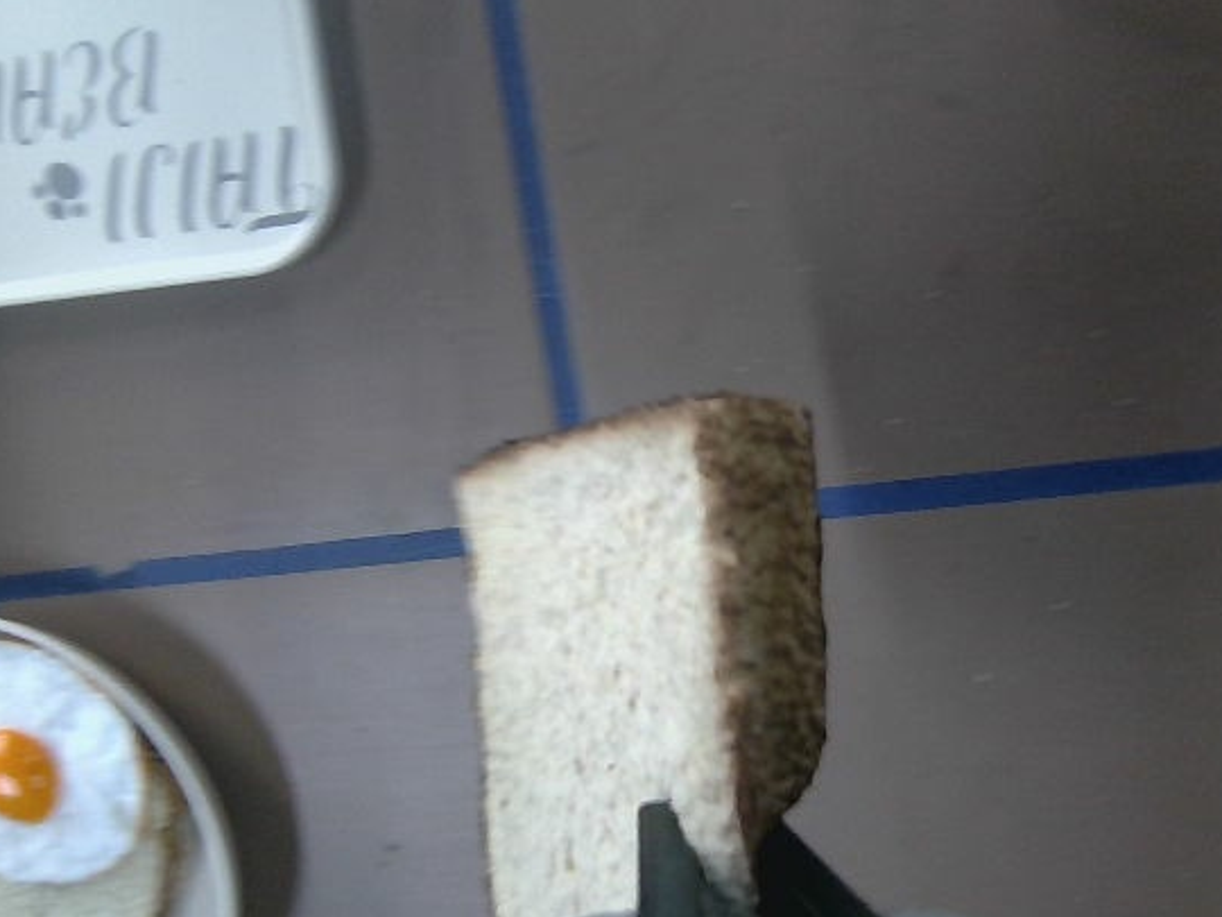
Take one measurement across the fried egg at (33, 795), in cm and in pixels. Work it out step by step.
Real size ≈ 8.7 cm
Edge pixels: (33, 648), (33, 881)
Size in pixels = 881 - 648 = 233 px
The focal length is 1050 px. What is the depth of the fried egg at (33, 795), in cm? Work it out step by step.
Distance from the camera = focal length · real size / size in pixels = 1050 · 8.7 / 233 = 39.2 cm
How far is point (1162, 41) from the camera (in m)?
0.285
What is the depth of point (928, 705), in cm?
32.6
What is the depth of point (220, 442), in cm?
36.4
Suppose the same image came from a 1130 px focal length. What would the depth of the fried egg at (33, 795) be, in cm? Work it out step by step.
Distance from the camera = focal length · real size / size in pixels = 1130 · 8.7 / 233 = 42.2 cm
